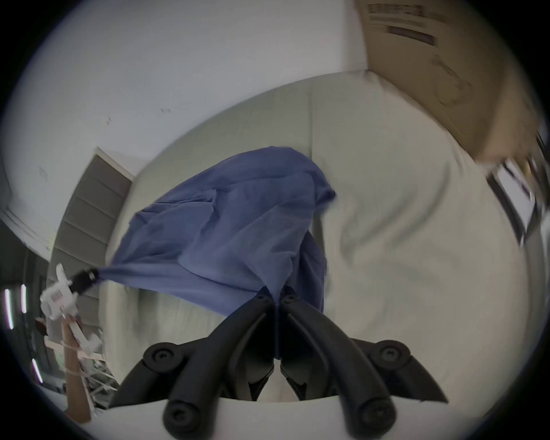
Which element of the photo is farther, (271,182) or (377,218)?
(271,182)

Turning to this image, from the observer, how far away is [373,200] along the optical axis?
7.90 inches

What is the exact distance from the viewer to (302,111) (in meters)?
0.358

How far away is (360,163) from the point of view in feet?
0.766

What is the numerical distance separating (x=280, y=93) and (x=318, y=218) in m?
0.521

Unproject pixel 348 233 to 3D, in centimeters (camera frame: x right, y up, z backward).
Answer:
(9.4, -1.7, -19.6)

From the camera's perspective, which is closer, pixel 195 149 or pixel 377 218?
pixel 377 218

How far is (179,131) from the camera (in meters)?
0.667

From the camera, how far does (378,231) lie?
0.593 ft

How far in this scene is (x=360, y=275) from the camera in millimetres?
168

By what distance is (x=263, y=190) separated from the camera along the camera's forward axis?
0.763ft

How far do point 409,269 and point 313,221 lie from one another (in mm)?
144

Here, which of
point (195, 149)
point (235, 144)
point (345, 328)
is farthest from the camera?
point (195, 149)

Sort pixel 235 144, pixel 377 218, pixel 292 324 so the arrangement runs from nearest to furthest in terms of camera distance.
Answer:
pixel 292 324
pixel 377 218
pixel 235 144

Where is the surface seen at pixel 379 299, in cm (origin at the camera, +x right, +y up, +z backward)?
(12.0, -9.0, -14.7)

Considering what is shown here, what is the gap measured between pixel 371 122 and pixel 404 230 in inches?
9.56

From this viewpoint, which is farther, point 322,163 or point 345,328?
point 322,163

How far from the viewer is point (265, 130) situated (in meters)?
0.372

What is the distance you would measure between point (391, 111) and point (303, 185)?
31.6cm

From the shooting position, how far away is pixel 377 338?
127 millimetres

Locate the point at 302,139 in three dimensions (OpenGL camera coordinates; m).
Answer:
(0.058, 0.167, -0.306)

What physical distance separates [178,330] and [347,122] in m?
0.535

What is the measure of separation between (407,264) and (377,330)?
8.5cm
